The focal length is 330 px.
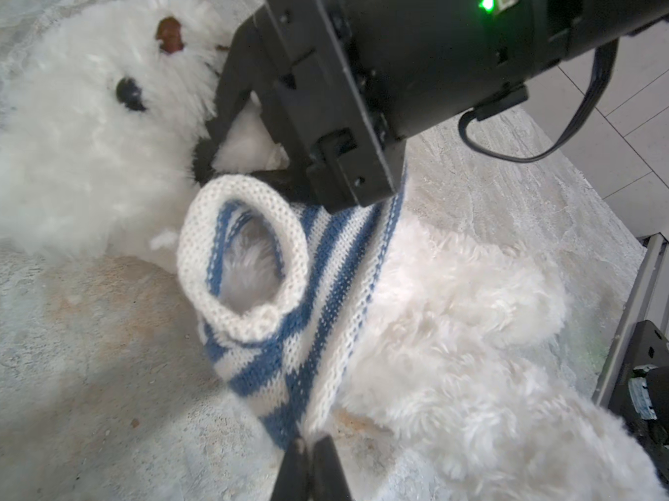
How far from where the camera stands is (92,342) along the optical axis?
161 mm

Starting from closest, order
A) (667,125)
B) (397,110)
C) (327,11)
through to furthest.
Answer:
1. (327,11)
2. (397,110)
3. (667,125)

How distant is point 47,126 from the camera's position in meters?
0.139

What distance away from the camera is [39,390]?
0.144 metres

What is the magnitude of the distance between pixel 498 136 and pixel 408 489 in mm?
414

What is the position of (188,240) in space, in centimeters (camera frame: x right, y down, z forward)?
(-4.6, -0.3, 10.0)

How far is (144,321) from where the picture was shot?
0.176 metres

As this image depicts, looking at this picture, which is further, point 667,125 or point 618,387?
point 667,125

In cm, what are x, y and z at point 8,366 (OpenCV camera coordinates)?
(-15.4, 5.1, 14.2)

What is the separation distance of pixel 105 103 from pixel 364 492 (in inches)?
9.20

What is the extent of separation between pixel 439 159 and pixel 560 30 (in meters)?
0.282

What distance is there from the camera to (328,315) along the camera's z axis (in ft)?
0.340

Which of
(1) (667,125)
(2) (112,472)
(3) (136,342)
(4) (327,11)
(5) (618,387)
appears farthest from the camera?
(1) (667,125)

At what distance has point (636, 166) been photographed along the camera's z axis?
0.531m

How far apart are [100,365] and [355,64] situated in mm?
176

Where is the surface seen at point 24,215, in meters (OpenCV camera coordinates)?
(-0.142, -0.015, 0.141)

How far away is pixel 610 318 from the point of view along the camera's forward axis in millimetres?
388

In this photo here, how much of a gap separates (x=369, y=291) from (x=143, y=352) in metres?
0.137

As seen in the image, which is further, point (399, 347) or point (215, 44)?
point (215, 44)

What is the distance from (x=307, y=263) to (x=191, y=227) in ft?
0.126

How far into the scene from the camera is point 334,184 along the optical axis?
0.115 m

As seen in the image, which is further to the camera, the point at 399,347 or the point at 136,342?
the point at 136,342

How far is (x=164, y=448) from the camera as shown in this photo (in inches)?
6.16
